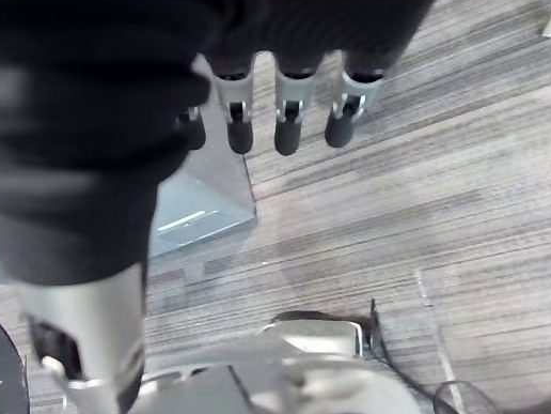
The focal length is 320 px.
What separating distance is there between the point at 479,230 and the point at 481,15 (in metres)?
0.40

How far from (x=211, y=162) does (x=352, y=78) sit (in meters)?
0.45

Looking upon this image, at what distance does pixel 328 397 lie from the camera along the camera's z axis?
0.407 ft

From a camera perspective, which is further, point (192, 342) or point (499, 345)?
point (192, 342)

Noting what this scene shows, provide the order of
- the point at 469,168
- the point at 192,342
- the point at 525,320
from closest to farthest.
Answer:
the point at 525,320 < the point at 469,168 < the point at 192,342

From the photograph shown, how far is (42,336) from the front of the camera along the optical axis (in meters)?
0.06

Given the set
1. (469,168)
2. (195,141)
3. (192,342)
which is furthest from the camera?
(192,342)

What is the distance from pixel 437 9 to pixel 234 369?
75.1cm

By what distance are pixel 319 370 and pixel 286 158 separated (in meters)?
0.56

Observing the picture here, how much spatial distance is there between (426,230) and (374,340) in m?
0.20

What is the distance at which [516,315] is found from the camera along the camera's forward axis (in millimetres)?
472

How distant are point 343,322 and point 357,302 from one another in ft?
0.14

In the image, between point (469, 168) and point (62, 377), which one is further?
point (469, 168)

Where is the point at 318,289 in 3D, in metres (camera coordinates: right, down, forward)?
(0.078, 0.149, 0.583)

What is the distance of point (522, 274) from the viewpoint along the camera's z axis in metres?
0.48

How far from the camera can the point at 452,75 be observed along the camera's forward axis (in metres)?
0.59

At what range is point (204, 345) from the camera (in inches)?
25.16

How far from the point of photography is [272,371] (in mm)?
131

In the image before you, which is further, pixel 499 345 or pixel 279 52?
pixel 499 345

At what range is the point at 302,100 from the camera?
0.15 m

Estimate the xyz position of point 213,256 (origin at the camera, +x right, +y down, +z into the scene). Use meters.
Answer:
(-0.132, 0.104, 0.679)

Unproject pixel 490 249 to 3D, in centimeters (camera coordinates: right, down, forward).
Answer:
(33.5, 6.7, 50.2)

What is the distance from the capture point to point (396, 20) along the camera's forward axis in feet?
0.23
